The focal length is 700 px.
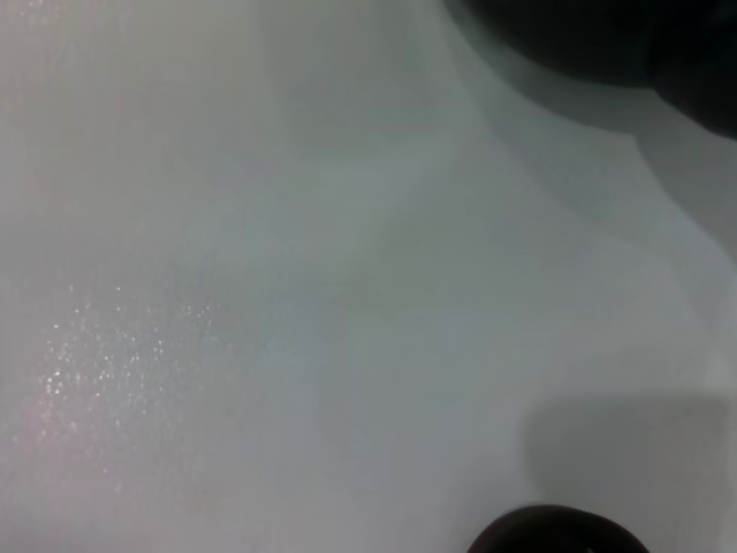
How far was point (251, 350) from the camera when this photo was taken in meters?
0.21

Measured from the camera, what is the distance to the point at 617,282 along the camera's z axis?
222mm

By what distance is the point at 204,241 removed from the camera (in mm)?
217

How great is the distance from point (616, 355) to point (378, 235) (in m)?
0.08

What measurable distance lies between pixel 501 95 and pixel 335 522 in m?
0.14

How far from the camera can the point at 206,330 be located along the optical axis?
0.700 ft

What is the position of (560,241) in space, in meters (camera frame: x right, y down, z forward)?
(0.059, -0.012, 0.223)

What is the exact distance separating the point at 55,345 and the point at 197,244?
51 millimetres

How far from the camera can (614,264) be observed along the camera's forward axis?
0.22 metres

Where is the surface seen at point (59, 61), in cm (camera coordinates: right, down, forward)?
(-10.0, -6.9, 22.3)

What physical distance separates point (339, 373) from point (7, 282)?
0.339 feet

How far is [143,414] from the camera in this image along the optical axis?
0.21 metres

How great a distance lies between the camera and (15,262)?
0.699ft

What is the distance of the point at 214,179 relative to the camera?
22.1cm

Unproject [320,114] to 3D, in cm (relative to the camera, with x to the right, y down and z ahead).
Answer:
(-1.8, -5.3, 22.6)

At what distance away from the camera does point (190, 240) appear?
0.712ft

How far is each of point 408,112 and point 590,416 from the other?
0.367ft

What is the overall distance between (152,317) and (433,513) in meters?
0.10
